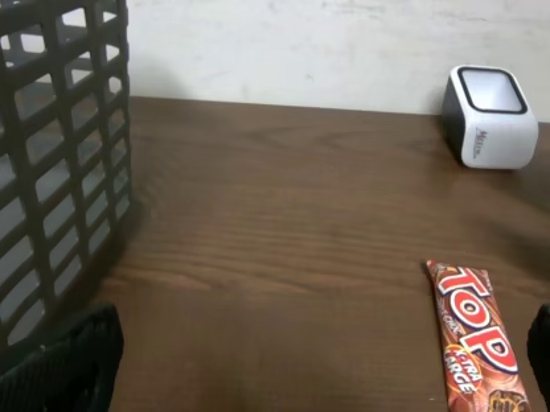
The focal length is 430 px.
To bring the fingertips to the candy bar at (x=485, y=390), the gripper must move 3.8 inches right, 6.0 inches down and 3.9 inches forward.
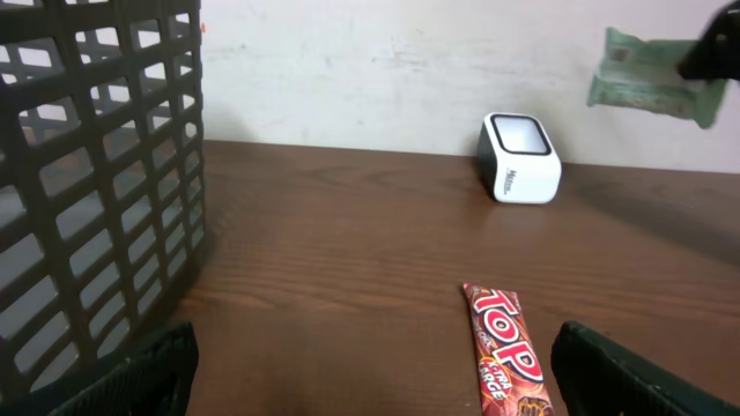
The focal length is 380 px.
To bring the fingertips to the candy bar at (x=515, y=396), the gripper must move 3.8 inches right, 6.0 inches down and 3.9 inches forward.
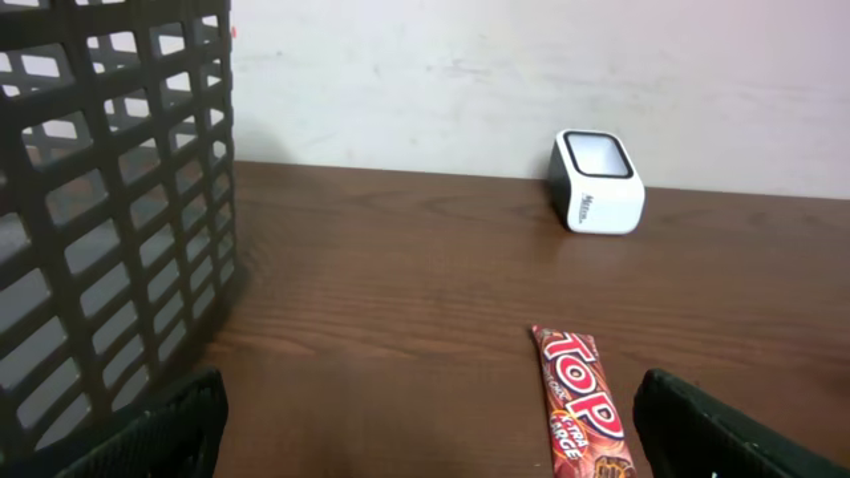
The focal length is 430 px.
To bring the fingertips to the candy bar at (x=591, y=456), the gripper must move 3.8 inches right, 6.0 inches down and 3.9 inches forward.
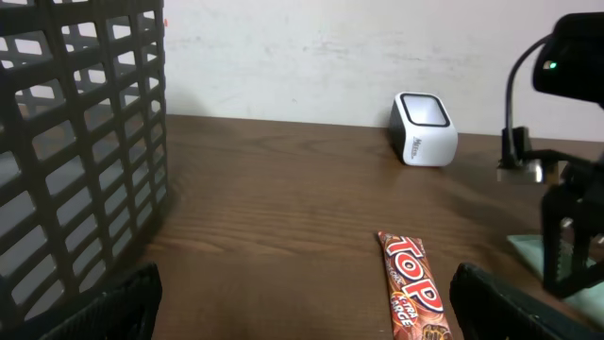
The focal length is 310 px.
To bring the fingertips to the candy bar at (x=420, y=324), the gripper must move 3.8 inches right, 6.0 inches down and 3.9 inches forward.
